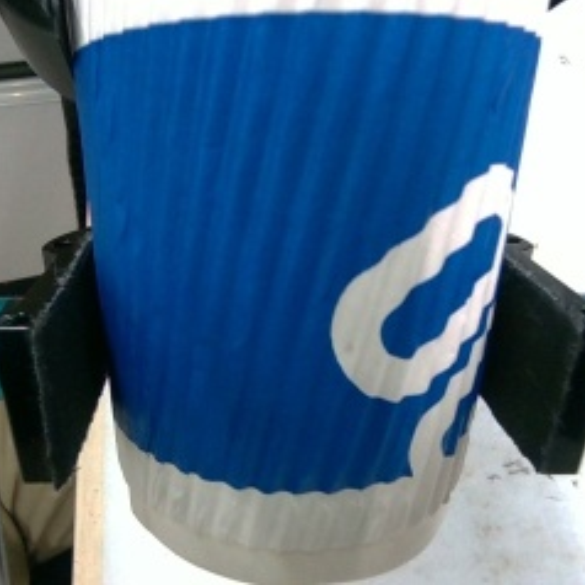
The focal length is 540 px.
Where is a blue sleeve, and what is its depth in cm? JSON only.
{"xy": [308, 254], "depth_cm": 6.6}
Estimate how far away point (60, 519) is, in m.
0.34
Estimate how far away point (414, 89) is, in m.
0.06
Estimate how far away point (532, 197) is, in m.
0.27
